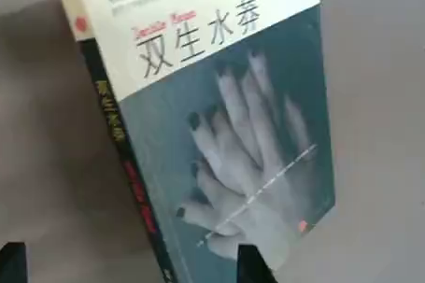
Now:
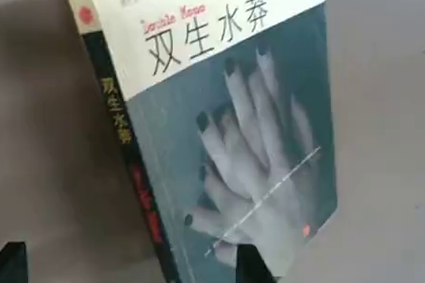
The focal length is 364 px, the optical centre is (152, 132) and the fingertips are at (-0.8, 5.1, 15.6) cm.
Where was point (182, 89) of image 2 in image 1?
[174, 90]
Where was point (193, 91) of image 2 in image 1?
[185, 91]
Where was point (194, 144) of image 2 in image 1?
[186, 142]
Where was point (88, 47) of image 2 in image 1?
[83, 52]
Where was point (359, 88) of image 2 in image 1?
[357, 87]
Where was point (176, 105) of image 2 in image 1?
[167, 105]
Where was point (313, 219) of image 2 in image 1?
[309, 215]
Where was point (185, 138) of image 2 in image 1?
[177, 136]
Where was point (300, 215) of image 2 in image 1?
[295, 210]
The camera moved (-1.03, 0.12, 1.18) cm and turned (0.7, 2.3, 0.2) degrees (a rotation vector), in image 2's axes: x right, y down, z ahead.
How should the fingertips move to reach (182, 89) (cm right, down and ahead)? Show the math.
Match in image 1: (174, 90)
Lens distortion: small
With the camera's turn undone = (174, 90) rotated by (-0.7, -2.3, -0.2) degrees = (159, 95)
Shift in x = 159 - 182 = -23 px
Pixels from centre = 159 - 152 = 7 px
Depth = (focal length * move right - pixels from centre * move ahead) / shift = (364 * (-1.03) - 7 * 1.18) / (-23) = (-374.92 - 8.26) / (-23) = -383.18 / (-23) = 16.7 cm
Right of the camera = (x - centre x) * depth / focal length = (182 - 152) * 16.7 / 364 = 1.4 cm
Down from the camera = (y - centre y) * depth / focal length = (89 - 132) * 16.7 / 364 = -2.0 cm
From the fingertips = (right, down, depth) - fingertips = (1.4, -2.0, 16.7) - (-0.8, 5.1, 15.6) = (2.2, -7.1, 1.1) cm
Is that point where the fingertips would close? no
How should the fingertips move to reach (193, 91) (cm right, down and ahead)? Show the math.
Match in image 1: (185, 91)
Lens distortion: small
With the camera's turn undone = (185, 91) rotated by (-0.7, -2.3, -0.2) degrees = (170, 96)
Shift in x = 170 - 193 = -23 px
Pixels from centre = 170 - 152 = 18 px
Depth = (focal length * move right - pixels from centre * move ahead) / shift = (364 * (-1.03) - 18 * 1.18) / (-23) = (-374.92 - 21.24) / (-23) = -396.16 / (-23) = 17.2 cm
Right of the camera = (x - centre x) * depth / focal length = (193 - 152) * 17.2 / 364 = 1.9 cm
Down from the camera = (y - centre y) * depth / focal length = (91 - 132) * 17.2 / 364 = -1.9 cm
From the fingertips = (right, down, depth) - fingertips = (1.9, -1.9, 17.2) - (-0.8, 5.1, 15.6) = (2.7, -7.0, 1.6) cm
Is that point where the fingertips would close? no
